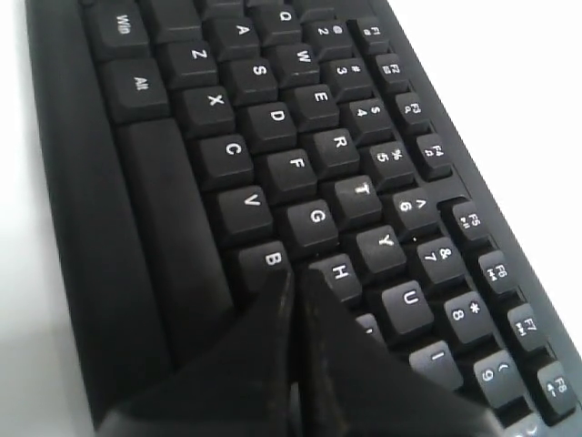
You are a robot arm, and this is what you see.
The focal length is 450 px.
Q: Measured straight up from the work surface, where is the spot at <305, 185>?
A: 22 mm
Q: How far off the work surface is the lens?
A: 142 mm
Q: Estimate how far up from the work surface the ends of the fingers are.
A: 26 mm
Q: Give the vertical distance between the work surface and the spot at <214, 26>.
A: 20 mm
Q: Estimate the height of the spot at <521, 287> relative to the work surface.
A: 23 mm
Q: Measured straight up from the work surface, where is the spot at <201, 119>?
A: 20 mm
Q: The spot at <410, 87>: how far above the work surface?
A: 20 mm
